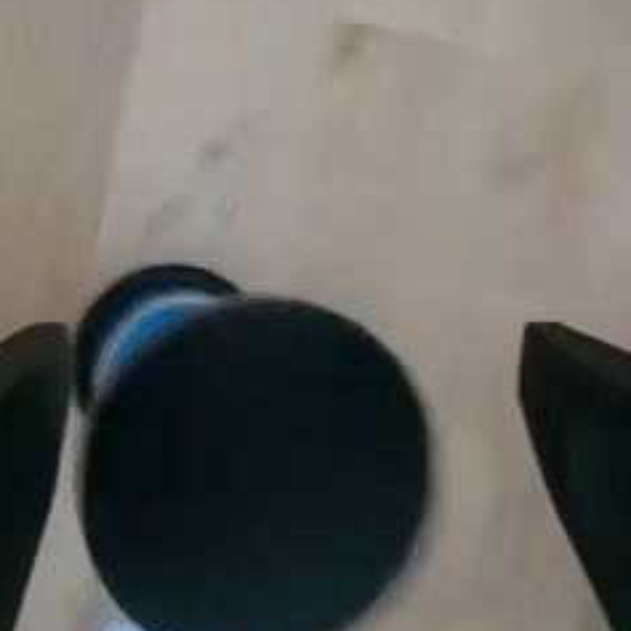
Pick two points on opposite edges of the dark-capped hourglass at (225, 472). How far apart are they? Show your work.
Actual size ≈ 4.3 cm
Edges: (81, 472), (429, 472)
Size in the image = 429 - 81 = 348 px
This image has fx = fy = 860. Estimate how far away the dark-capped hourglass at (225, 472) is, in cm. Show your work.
Depth = focal length * actual size / size in the image = 860 * 4.3 / 348 = 10.6 cm
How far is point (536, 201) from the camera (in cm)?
22.1
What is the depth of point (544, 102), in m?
0.221
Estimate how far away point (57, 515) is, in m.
0.199
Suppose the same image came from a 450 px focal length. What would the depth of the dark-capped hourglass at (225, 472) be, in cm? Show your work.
Depth = focal length * actual size / size in the image = 450 * 4.3 / 348 = 5.6 cm
